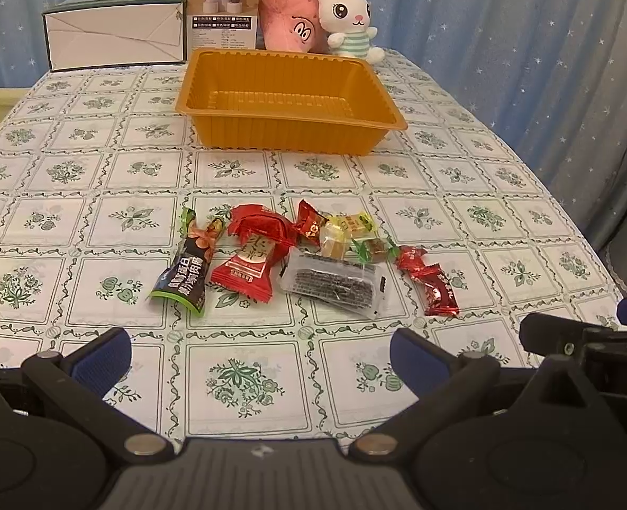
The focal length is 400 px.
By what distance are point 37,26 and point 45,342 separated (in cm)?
115.6

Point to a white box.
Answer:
(116, 36)

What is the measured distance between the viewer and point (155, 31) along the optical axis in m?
0.59

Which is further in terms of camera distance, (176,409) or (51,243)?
(51,243)

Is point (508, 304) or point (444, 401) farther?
point (508, 304)

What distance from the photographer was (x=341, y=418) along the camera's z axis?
265mm

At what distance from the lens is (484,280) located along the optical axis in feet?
1.26

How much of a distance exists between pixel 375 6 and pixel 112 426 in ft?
3.31

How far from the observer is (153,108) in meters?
0.52

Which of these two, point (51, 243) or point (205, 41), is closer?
point (51, 243)

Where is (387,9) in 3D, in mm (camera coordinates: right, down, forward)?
(201, -596, 826)

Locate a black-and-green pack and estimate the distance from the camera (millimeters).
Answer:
(184,278), 307 millimeters

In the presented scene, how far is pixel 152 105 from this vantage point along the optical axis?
1.706 ft

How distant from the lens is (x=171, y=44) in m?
0.62

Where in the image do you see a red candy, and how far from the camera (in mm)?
[436, 290], 342 mm

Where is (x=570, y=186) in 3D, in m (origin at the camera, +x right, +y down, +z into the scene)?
(0.906, -0.219, 1.150)

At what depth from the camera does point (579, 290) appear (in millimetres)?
395

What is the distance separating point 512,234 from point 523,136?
90.1 cm

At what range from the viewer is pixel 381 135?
1.546ft

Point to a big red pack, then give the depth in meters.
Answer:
(248, 266), 0.313 meters

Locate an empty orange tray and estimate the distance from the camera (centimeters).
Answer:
(290, 134), 45.5 centimeters

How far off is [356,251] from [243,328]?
0.432 ft

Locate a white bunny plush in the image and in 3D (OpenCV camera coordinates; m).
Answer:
(348, 20), at (0.080, -0.439, 0.652)
